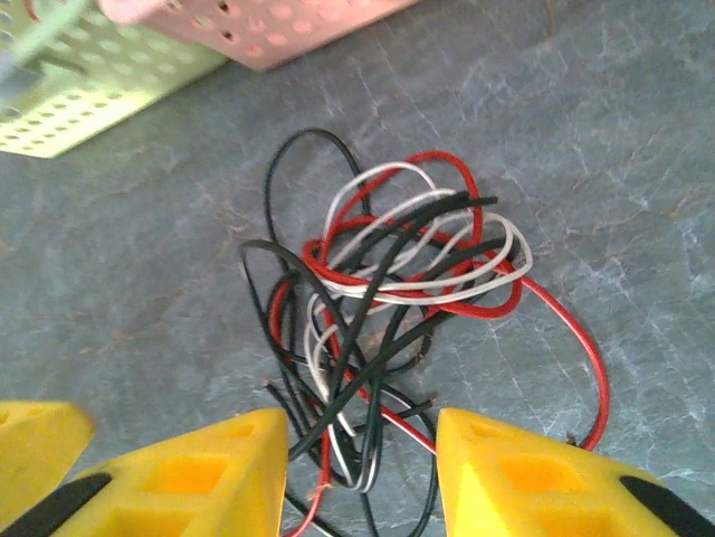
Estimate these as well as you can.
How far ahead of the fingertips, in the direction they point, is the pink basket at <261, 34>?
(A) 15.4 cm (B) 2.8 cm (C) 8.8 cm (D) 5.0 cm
(A)
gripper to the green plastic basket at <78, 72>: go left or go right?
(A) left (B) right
(A)
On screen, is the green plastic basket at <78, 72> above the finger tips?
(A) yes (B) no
(A)
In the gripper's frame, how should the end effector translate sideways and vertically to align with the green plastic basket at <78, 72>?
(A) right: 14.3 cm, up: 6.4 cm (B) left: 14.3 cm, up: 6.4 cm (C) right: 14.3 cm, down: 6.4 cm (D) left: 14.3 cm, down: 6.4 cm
(B)
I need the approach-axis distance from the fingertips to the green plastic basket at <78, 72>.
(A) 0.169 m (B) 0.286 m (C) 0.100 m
(A)
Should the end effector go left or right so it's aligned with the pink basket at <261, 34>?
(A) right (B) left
(B)
